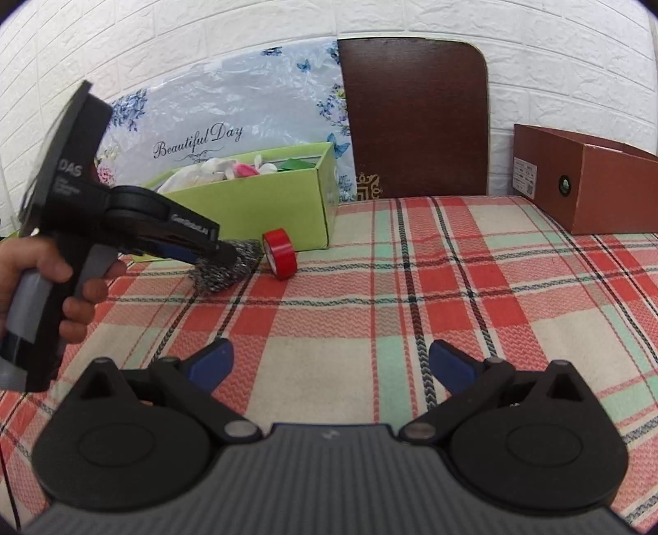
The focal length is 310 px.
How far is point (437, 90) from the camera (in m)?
0.356
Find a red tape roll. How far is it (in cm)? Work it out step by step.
Pixel: (279, 251)
Edges: (271, 230), (289, 277)
Apparent size = √((289 − 271)² + (277 − 230)²) = 50 px
Physical size ≈ 4.5 cm
Depth = focal length × physical size ÷ apparent size = 310 × 4.5 ÷ 50 = 27.9 cm
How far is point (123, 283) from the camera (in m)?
0.318
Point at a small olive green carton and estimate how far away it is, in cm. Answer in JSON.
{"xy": [298, 201], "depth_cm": 29.3}
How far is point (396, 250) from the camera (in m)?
0.307
